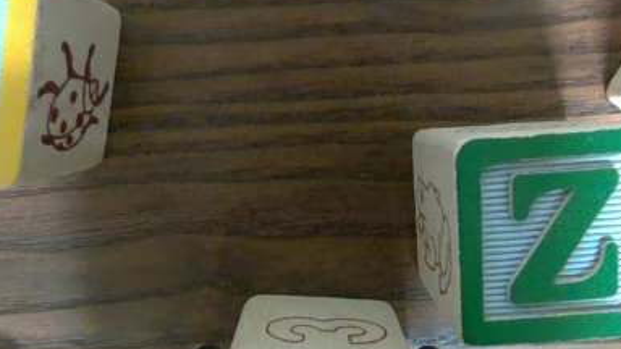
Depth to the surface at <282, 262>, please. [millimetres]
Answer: 102 millimetres.
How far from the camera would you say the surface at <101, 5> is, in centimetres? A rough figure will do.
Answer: 9 centimetres.
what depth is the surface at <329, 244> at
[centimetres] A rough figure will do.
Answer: 10 centimetres.
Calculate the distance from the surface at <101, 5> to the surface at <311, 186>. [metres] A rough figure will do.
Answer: 0.05 metres.
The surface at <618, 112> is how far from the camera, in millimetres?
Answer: 99 millimetres.
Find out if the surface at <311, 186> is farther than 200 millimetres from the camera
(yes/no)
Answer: No.
